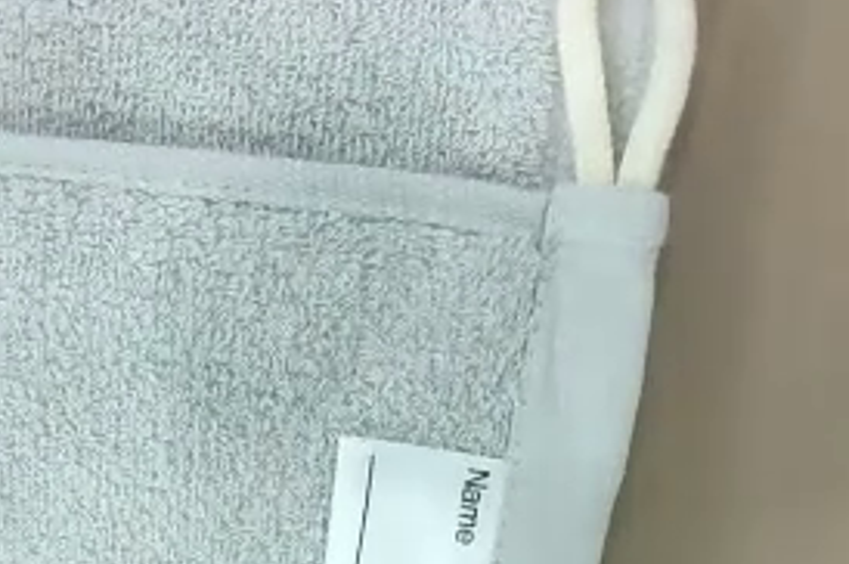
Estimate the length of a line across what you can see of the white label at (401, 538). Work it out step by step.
Actual size ≈ 2.7 cm
Edges: (331, 526), (493, 554)
Size in the image = √((493 - 331)² + (554 - 526)²) = 164 px
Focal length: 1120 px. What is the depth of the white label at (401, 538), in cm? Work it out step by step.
Distance = focal length × actual size / size in the image = 1120 × 2.7 / 164 = 18.4 cm
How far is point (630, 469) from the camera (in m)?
0.175
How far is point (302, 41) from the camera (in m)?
0.157
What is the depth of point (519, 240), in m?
0.162
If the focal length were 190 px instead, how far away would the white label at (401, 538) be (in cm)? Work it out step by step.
Distance = focal length × actual size / size in the image = 190 × 2.7 / 164 = 3.1 cm
